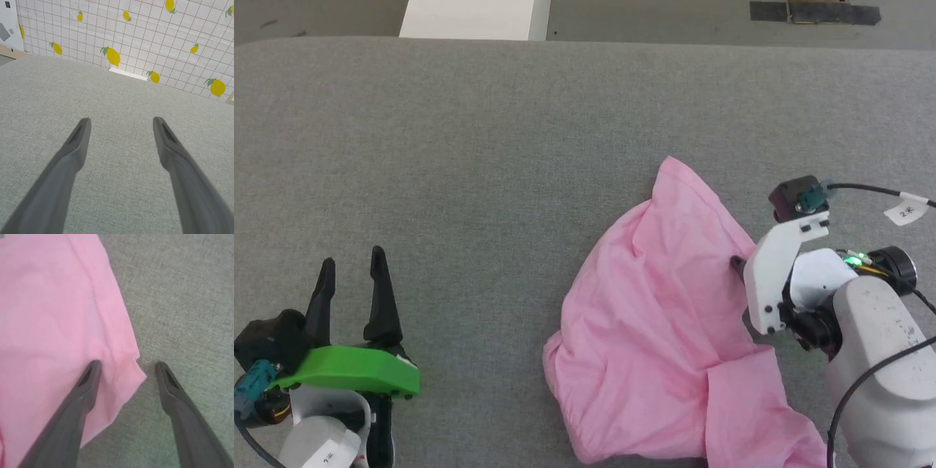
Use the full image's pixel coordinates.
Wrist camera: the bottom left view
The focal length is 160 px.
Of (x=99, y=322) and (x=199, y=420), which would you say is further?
(x=99, y=322)

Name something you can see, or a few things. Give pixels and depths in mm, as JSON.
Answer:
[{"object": "garment", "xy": [11, 331], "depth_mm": 107}]

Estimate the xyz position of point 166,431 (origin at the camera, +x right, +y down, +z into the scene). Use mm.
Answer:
(29, 48, 94)

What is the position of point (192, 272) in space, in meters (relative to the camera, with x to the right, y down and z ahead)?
(0.049, -0.051, 0.101)

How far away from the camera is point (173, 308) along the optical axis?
99 millimetres

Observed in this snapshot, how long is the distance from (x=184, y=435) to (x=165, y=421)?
0.029 m

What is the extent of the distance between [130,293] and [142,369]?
0.049m

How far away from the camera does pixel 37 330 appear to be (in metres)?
0.110

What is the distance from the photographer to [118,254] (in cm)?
10.6

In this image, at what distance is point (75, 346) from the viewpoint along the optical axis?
0.350 ft

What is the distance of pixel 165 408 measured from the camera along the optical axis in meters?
0.086

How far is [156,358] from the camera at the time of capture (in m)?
0.098

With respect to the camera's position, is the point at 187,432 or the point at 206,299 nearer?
the point at 187,432

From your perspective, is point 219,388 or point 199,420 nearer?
point 199,420

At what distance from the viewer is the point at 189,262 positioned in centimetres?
10.2

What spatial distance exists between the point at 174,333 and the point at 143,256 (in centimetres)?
5.5

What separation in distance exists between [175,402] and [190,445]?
0.020 metres

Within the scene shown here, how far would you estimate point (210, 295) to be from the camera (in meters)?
0.098
